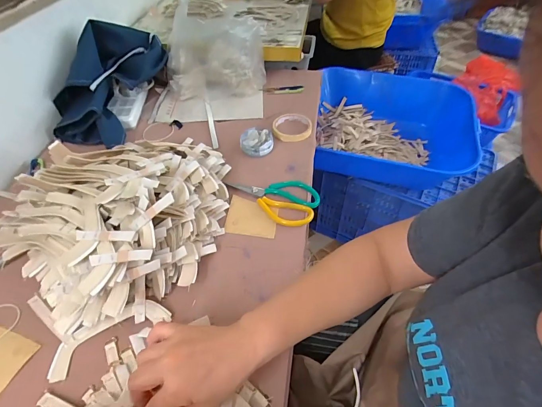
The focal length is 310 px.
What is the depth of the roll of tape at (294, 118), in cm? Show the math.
Edge pixels: (271, 127), (312, 127)
Actual size ≈ 9.4 cm
Apparent size = 312 − 271 = 41 px
Depth = focal length × actual size ÷ apparent size = 310 × 9.4 ÷ 41 = 71.1 cm
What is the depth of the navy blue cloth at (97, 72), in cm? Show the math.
Edge pixels: (129, 26), (79, 144)
Actual size ≈ 29.9 cm
Apparent size = √((129 − 79)² + (144 − 26)²) = 128 px
Depth = focal length × actual size ÷ apparent size = 310 × 29.9 ÷ 128 = 72.4 cm
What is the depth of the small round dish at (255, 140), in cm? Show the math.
Edge pixels: (239, 142), (274, 142)
Actual size ≈ 7.5 cm
Apparent size = 274 − 239 = 35 px
Depth = focal length × actual size ÷ apparent size = 310 × 7.5 ÷ 35 = 66.4 cm
